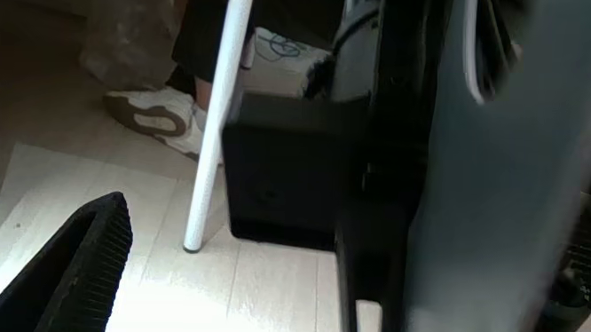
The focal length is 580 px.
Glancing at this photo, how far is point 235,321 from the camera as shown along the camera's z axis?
1.206 metres

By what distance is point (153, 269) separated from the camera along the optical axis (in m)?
1.264

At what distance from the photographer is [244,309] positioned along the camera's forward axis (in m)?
1.242

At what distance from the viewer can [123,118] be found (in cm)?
167.5

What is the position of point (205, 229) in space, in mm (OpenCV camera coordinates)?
(-223, 161, 1418)

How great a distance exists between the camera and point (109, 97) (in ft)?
5.465

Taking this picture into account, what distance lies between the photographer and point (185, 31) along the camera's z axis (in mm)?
1523

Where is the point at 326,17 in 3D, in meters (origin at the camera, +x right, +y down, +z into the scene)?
(0.068, -0.326, 1.328)

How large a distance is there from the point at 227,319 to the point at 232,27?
592 millimetres

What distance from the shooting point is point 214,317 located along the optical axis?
1200 mm

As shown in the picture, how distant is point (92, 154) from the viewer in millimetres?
1540

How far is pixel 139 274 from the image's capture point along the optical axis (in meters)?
1.235

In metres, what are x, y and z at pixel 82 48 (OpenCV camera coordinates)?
(-0.665, -0.360, 1.839)
